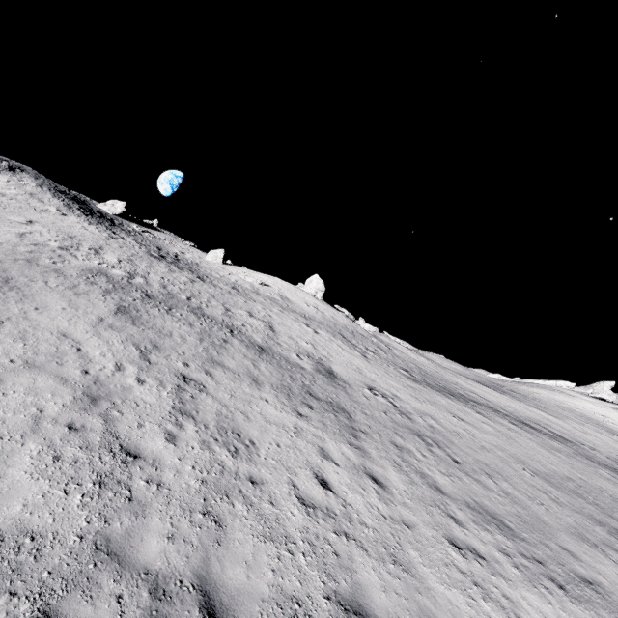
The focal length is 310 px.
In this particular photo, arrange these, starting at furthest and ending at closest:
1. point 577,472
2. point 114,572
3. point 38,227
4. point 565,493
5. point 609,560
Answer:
point 38,227, point 577,472, point 565,493, point 609,560, point 114,572

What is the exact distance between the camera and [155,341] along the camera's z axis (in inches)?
493

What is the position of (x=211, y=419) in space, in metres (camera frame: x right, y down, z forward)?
(-2.82, 3.22, 8.99)

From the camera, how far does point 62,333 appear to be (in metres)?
10.2

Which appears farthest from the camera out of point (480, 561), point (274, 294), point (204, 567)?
point (274, 294)

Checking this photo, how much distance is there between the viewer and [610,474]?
20.2 meters

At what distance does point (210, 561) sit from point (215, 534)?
507mm

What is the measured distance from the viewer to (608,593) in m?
8.34

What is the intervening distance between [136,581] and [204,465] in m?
2.73

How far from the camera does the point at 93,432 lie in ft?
22.2

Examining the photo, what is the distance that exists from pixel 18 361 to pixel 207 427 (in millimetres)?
5102

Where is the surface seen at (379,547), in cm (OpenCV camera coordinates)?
(155, 528, 685)

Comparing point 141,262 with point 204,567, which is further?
point 141,262

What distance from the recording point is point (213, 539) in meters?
5.53

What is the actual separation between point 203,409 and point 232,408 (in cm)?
100

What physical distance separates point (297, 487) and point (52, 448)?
17.3 feet

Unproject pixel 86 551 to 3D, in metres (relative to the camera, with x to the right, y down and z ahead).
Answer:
(-3.27, 3.56, 4.54)

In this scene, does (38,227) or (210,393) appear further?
(38,227)

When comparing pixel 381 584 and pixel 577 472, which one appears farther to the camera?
pixel 577 472

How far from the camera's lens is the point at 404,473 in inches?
402

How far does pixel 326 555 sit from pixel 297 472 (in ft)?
7.40

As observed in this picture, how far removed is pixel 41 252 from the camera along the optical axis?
56.0 ft

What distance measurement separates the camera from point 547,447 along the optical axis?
2045cm
